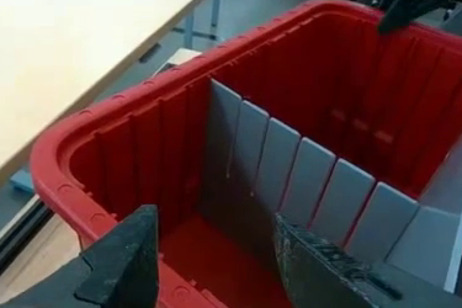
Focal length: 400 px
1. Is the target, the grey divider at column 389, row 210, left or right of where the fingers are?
Right.
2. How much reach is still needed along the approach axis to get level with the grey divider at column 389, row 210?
16.0 centimeters.
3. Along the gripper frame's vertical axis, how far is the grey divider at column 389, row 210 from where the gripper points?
Down by 8.2 centimeters.
